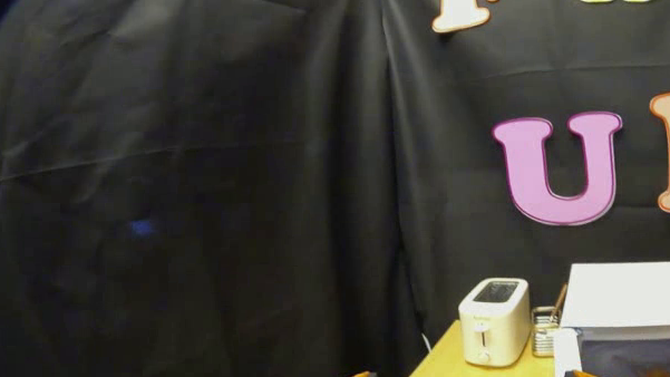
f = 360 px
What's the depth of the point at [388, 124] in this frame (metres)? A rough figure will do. 0.97 m
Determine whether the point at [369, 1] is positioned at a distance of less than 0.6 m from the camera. no
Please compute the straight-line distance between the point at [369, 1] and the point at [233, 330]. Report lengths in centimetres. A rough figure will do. 105 cm
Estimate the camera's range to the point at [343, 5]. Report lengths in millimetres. 921 mm
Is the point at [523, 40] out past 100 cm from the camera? no
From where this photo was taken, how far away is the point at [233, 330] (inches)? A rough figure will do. 24 in
